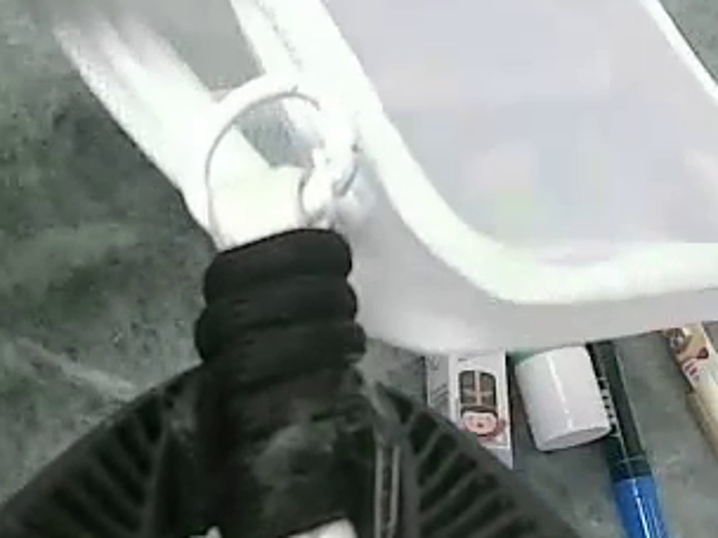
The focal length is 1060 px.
What's the camera depth reading for the surface at x=478, y=503, in mm?

about 109 mm

The surface at x=149, y=499 is how far from the camera, in mm?

about 108 mm

How far is the surface at x=653, y=489 beyond the surface at x=324, y=390 as seen from the camera, in mm?

about 149 mm

Which is closer to the camera if you compare the surface at x=690, y=428 and the surface at x=53, y=520?

the surface at x=53, y=520

Please tell me the depth of the surface at x=227, y=340 as seen from the camera. I need it in mm.

about 127 mm

